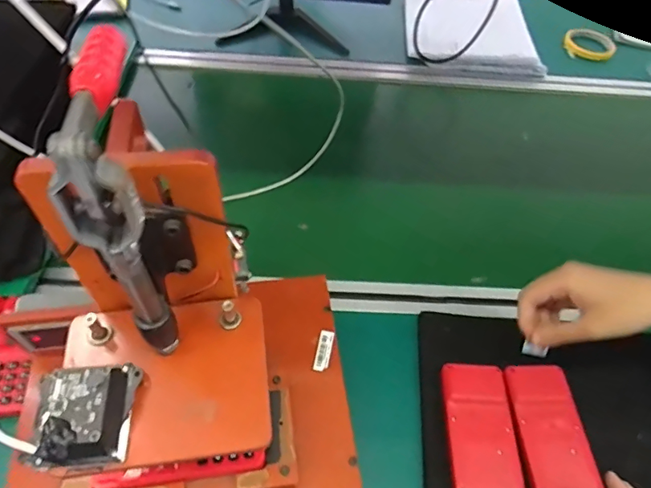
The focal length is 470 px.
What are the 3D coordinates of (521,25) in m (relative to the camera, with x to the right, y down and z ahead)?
(0.373, -0.416, 0.903)

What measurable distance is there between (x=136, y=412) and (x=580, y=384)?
41.5cm

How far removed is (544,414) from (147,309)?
1.262 ft

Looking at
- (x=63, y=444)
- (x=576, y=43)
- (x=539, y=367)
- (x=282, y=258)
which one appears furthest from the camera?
(x=576, y=43)

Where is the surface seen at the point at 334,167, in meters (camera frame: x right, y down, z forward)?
(0.015, -0.127, 0.788)

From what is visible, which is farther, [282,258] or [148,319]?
[282,258]

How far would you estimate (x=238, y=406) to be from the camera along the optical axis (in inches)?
12.39

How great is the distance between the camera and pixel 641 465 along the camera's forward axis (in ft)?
1.478

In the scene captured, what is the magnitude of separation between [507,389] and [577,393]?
2.79 inches

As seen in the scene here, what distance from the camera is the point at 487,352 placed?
0.502 m

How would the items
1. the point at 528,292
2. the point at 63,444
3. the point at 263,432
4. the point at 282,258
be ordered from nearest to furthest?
the point at 63,444 → the point at 263,432 → the point at 528,292 → the point at 282,258

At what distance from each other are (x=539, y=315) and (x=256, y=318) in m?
0.275

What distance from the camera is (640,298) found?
0.386 meters

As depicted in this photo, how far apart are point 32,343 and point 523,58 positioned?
2.686 feet

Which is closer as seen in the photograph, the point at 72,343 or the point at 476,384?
the point at 72,343

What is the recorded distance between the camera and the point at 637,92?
80.6 centimetres

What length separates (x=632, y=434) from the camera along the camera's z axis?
0.460 meters

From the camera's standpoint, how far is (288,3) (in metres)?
0.874

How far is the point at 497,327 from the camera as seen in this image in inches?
20.63

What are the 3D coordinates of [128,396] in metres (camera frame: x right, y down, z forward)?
(-0.126, 0.098, 0.304)

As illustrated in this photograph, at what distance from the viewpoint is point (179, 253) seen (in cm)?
30.1

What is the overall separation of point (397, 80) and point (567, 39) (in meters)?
0.354

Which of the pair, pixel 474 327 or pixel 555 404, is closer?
pixel 555 404
